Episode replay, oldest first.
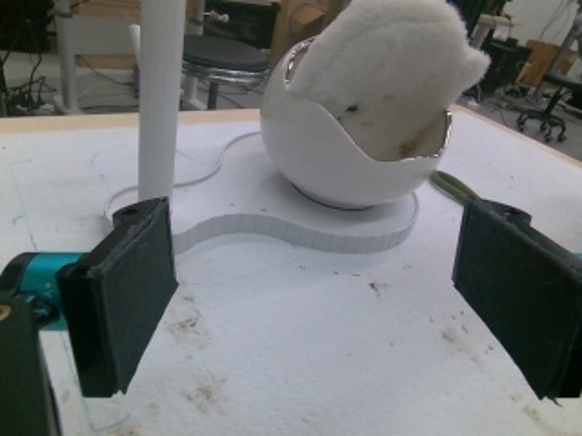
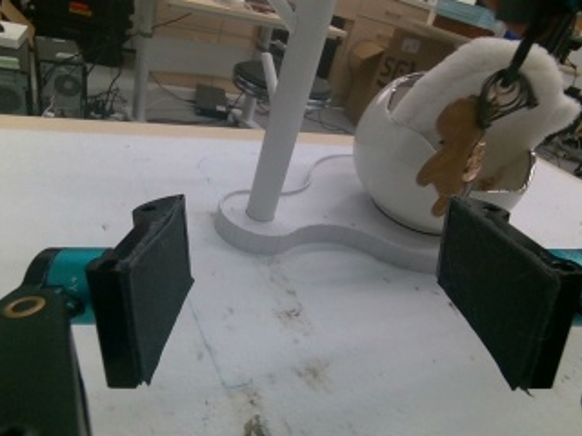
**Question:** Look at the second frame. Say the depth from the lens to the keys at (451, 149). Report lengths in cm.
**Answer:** 25.6 cm

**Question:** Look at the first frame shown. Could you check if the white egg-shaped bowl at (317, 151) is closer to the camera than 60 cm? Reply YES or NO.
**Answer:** YES

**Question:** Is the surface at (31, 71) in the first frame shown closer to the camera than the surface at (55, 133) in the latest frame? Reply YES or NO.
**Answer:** NO

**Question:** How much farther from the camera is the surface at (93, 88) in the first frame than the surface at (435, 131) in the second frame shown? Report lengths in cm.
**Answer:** 173.7 cm

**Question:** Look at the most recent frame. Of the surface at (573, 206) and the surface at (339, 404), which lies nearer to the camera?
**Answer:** the surface at (339, 404)

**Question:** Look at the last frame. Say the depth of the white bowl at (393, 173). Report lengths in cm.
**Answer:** 28.7 cm

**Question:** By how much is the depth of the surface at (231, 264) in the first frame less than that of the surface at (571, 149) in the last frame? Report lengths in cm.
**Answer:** 327.3 cm

